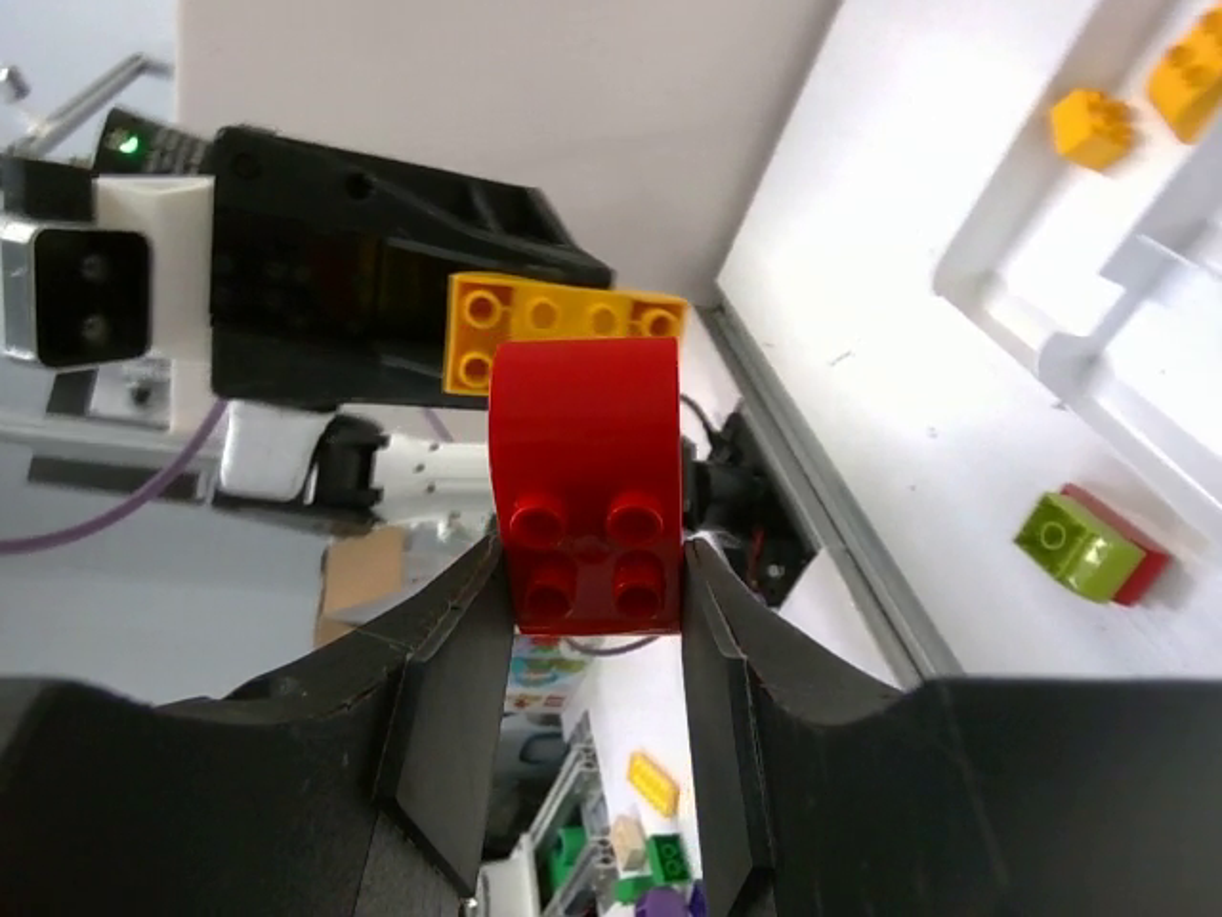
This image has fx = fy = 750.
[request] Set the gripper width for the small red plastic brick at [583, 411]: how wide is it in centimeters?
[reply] 3.1
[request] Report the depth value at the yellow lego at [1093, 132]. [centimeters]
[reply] 38.8
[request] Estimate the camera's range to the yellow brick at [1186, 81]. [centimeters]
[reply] 33.5
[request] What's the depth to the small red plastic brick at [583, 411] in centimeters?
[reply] 12.1
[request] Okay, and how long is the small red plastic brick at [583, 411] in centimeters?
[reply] 5.4
